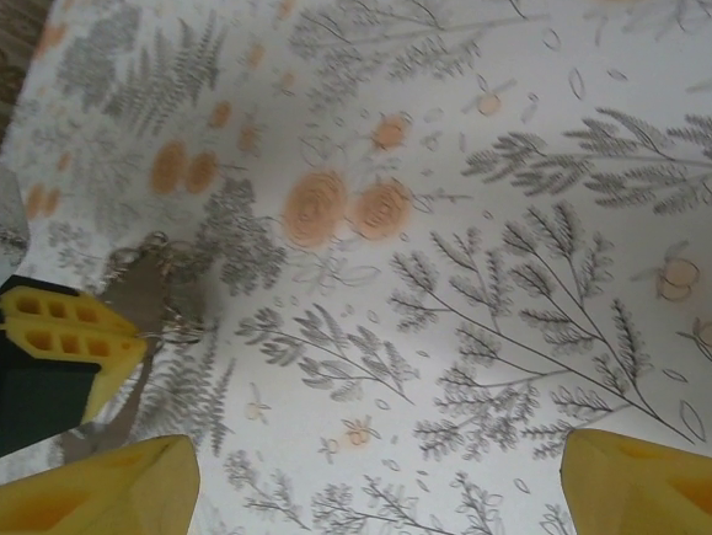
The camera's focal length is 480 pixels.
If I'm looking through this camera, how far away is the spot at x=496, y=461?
16.4 cm.

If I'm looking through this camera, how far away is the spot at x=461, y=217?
19.4 cm.

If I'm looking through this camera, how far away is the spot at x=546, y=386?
16.0 cm.

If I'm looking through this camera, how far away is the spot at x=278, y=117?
27.8 cm.

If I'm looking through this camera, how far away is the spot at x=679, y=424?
13.6 cm.

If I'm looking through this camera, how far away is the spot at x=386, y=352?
20.0 cm.

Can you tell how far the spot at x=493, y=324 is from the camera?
17.6 cm.

